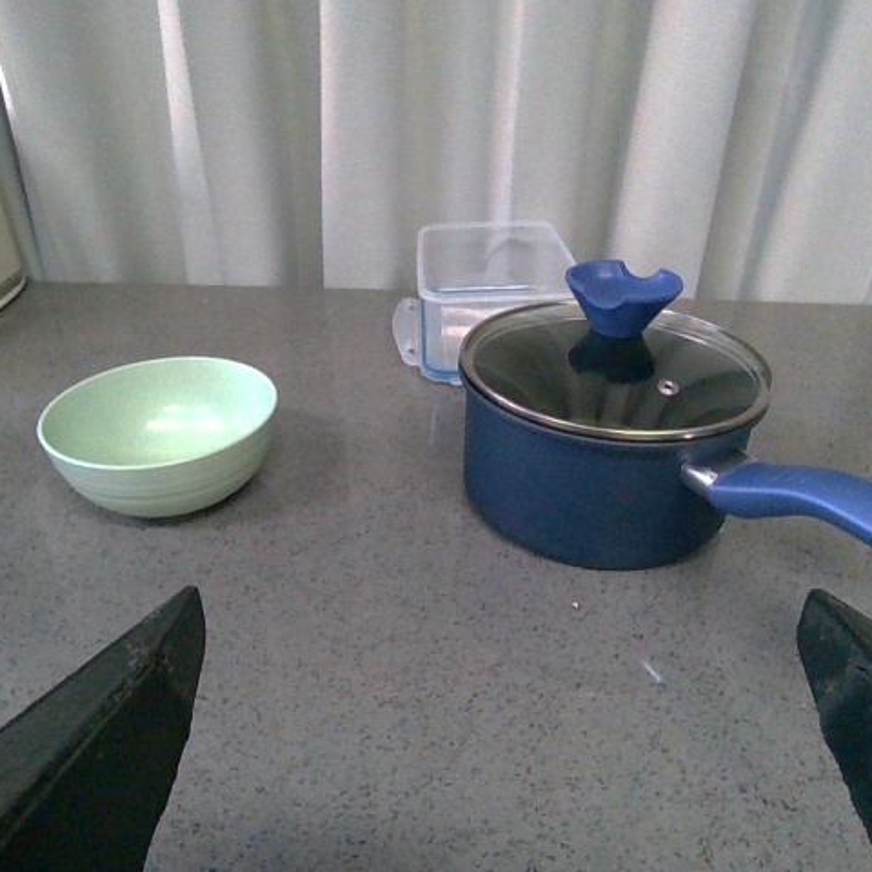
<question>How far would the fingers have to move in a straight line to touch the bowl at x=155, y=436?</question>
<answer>42.8 centimeters</answer>
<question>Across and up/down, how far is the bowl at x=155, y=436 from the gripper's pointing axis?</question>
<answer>left 19.2 centimeters / down 16.7 centimeters</answer>
